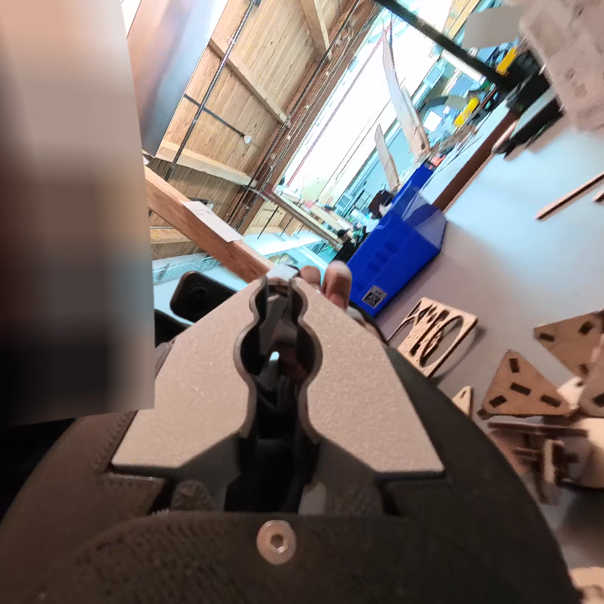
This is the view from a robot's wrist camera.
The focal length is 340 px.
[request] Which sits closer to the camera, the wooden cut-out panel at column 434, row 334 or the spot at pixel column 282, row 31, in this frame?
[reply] The wooden cut-out panel at column 434, row 334.
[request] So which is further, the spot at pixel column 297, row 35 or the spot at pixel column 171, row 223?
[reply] The spot at pixel column 297, row 35.
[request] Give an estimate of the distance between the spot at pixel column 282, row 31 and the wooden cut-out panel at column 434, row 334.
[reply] Approx. 5.69m.
